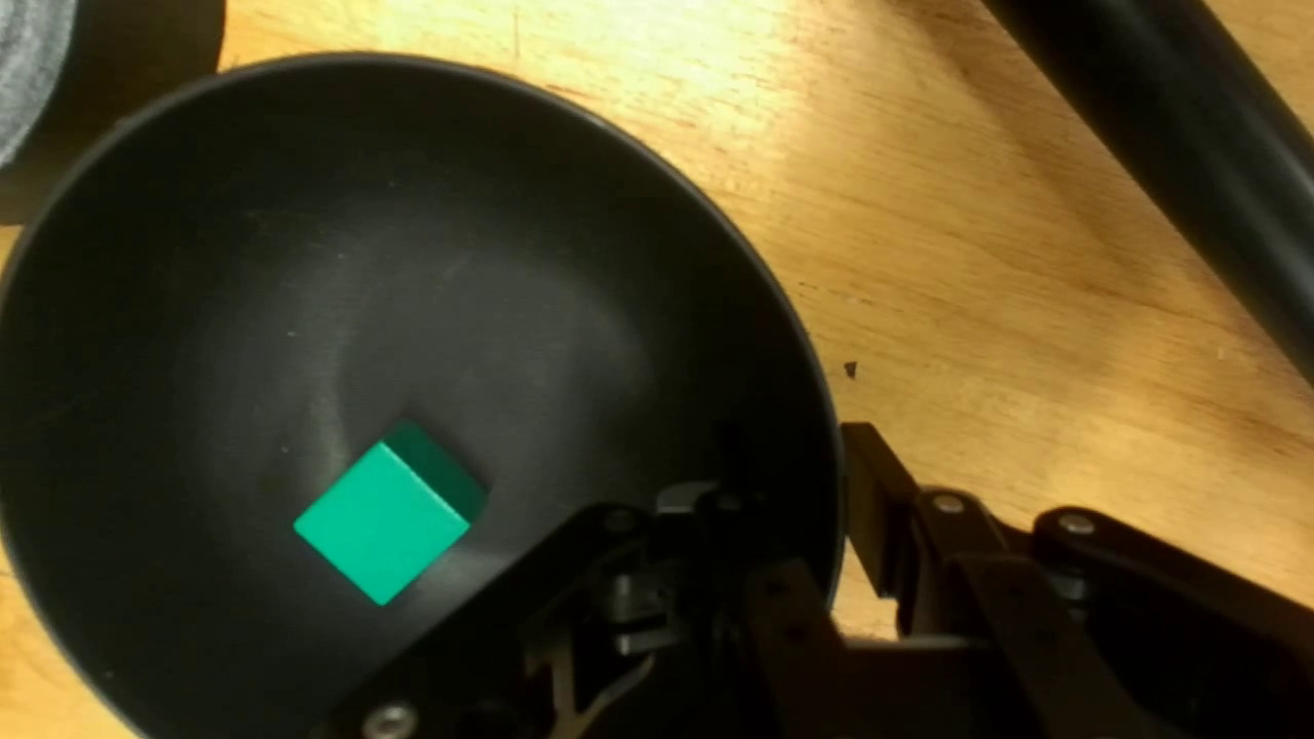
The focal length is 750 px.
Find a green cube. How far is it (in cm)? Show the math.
Position in the image: (384, 522)
Endpoints: (335, 568), (451, 458)
Span in pixels = √((451 - 335)² + (568 - 458)²) = 160 px
Actual span ≈ 3.8 cm
Depth = focal length · actual span / span in pixels = 750 · 3.8 / 160 = 17.8 cm
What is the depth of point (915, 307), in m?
0.20
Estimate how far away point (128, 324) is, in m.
0.16
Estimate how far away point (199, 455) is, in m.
0.18
